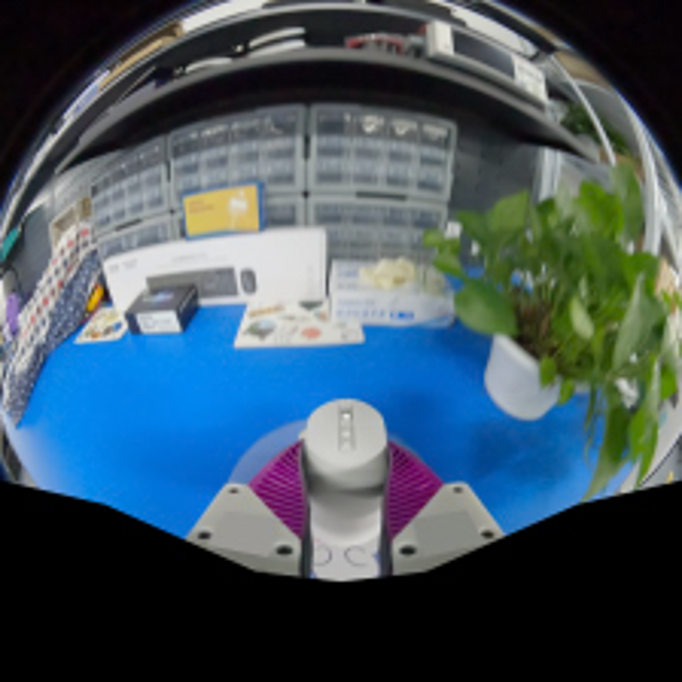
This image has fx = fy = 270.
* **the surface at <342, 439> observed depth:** 13 cm.
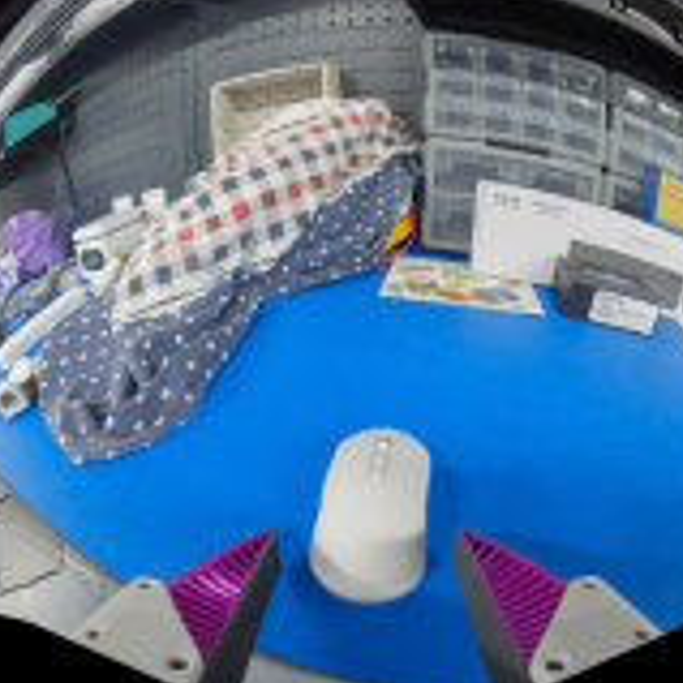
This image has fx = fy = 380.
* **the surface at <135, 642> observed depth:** 6 cm.
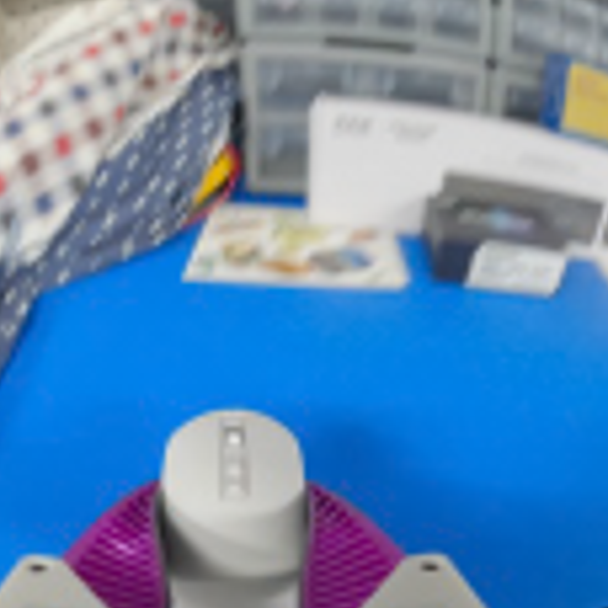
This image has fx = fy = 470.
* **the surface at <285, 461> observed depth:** 13 cm.
